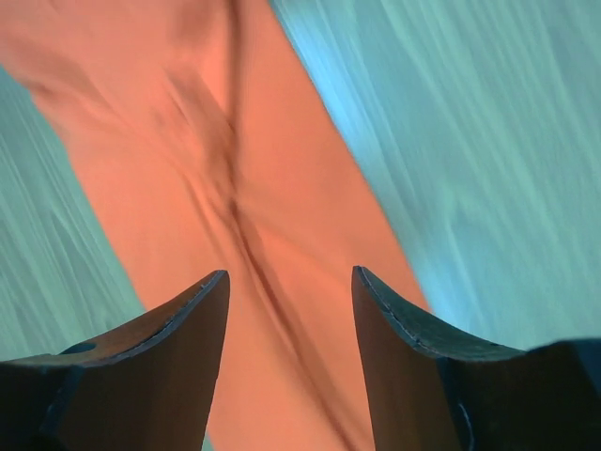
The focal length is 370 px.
Query: What's the depth to pixel (x=552, y=106) in millimetres? Answer in JSON.
Result: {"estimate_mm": 233}
Query: Can you tell how far pixel (x=515, y=296) is from the camera in millimetres? Answer in JSON.
Result: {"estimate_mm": 247}
Query: Pixel (x=239, y=425): more than 140 mm from the lens or not? Answer in JSON.
Result: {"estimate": true}
Query: Need depth of pixel (x=411, y=299) from the camera. Measure in millimetres. Answer in JSON.
Result: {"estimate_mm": 256}
Query: How long would a straight line from pixel (x=533, y=77) to pixel (x=359, y=430) be in millimetres? Answer in JSON.
Result: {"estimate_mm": 269}
Query: Q: distance between pixel (x=535, y=189) and pixel (x=552, y=106) in millimetres? Answer in JSON.
Result: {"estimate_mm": 53}
Query: How far does the camera sit from pixel (x=533, y=77) in millimetres? Answer in JSON.
Result: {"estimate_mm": 233}
Query: How far from the camera would you say pixel (x=359, y=430) is in millimetres? Answer in JSON.
Result: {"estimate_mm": 271}
